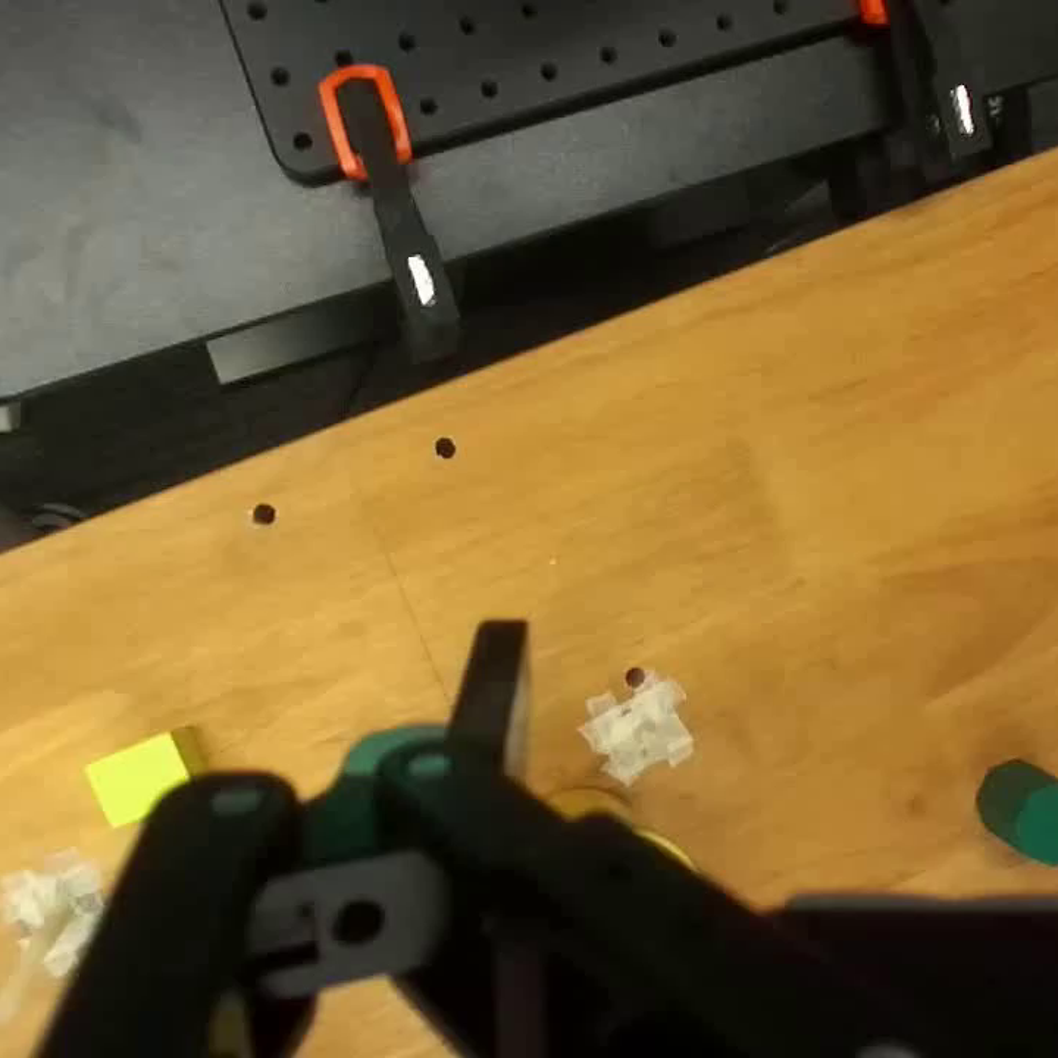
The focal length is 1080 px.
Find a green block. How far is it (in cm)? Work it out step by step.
Pixel: (1036, 810)
Opposite edges: (1016, 849), (1054, 778)
Apparent size = sqrt((1054 - 1016)^2 + (849 - 778)^2) = 81 px
Physical size ≈ 3.6 cm
Depth = focal length * physical size / apparent size = 1080 * 3.6 / 81 = 48.0 cm
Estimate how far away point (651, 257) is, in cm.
119.7
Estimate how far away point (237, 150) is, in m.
0.432
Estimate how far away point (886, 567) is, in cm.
50.1
